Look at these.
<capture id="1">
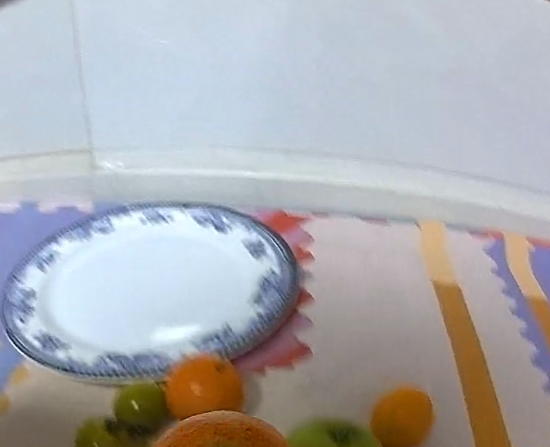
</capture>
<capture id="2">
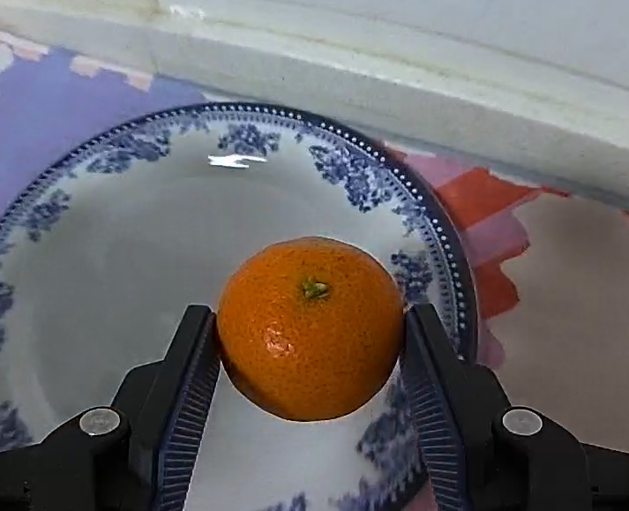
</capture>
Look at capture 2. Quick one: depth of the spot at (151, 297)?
~8.8 inches
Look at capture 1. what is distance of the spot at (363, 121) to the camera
~15.8 inches
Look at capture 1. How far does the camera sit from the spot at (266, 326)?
~11.0 inches
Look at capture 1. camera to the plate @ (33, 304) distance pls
~11.8 inches
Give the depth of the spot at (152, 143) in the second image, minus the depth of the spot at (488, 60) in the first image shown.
-4.1 inches
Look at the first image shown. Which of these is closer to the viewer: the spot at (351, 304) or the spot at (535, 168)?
The spot at (351, 304)
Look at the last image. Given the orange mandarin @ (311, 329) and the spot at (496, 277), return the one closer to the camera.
The orange mandarin @ (311, 329)
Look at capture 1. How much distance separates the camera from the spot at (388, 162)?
~16.4 inches
